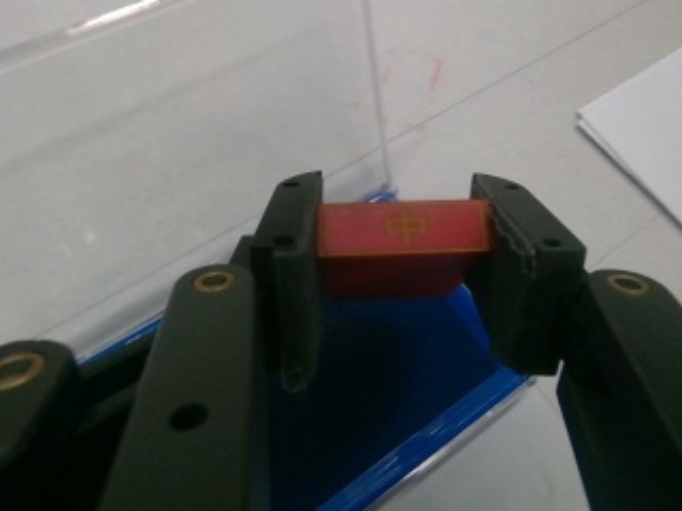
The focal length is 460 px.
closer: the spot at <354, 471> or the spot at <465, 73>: the spot at <354, 471>
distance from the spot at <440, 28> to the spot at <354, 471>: 0.201 m
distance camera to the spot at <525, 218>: 0.088 m
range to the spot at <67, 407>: 0.061 m
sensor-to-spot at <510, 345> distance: 0.086 m
